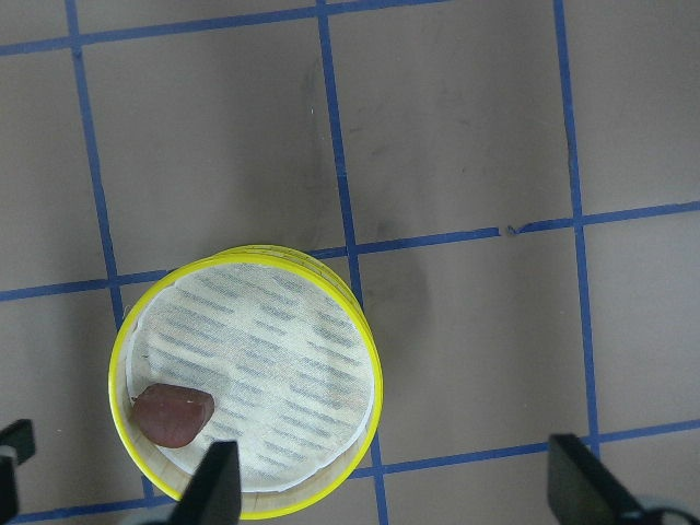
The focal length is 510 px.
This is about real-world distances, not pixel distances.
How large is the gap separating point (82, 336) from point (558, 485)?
1.666 ft

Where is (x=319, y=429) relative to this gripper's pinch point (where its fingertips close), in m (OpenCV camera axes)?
(-0.043, 0.091, 0.288)

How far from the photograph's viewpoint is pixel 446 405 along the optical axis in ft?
1.77

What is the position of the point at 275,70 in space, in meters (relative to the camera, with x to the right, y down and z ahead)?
(-0.081, -0.187, 0.502)

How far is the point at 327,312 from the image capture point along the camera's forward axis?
43.8 centimetres

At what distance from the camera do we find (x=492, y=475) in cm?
55.0

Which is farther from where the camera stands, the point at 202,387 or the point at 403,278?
the point at 403,278

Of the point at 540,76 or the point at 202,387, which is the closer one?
the point at 202,387

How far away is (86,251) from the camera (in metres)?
0.51

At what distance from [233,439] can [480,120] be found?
38.7 centimetres

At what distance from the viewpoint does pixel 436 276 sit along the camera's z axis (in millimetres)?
527

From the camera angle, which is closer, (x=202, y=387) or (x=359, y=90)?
(x=202, y=387)

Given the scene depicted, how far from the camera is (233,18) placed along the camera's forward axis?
49.6cm

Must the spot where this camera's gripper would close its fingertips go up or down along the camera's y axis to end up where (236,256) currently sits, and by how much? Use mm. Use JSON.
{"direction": "up", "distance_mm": 62}

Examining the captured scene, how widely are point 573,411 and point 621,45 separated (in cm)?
38.6

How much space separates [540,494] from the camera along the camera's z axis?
0.55 metres

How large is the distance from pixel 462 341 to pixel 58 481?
1.482 feet

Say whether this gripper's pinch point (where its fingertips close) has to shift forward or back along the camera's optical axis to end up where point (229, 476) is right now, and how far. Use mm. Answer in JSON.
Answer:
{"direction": "back", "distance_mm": 26}

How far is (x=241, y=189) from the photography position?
51.1cm

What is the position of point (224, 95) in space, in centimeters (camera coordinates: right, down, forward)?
(-13.1, -16.2, 50.2)

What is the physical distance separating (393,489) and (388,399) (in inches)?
3.96

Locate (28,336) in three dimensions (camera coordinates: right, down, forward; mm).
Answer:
(-336, 79, 516)

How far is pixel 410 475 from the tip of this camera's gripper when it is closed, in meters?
0.43

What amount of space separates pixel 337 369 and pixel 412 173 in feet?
0.69

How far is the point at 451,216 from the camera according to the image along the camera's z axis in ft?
1.71
